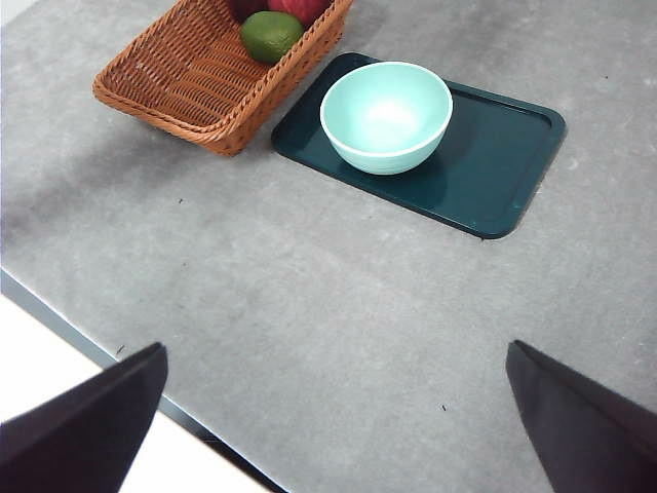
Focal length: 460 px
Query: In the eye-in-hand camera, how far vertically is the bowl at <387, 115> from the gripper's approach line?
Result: Up by 0.024 m.
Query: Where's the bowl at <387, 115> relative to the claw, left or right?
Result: Right.
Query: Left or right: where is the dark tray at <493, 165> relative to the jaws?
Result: Right.
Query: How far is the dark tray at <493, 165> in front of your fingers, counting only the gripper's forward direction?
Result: ~0.335 m.
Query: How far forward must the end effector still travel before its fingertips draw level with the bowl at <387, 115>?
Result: ~0.386 m.
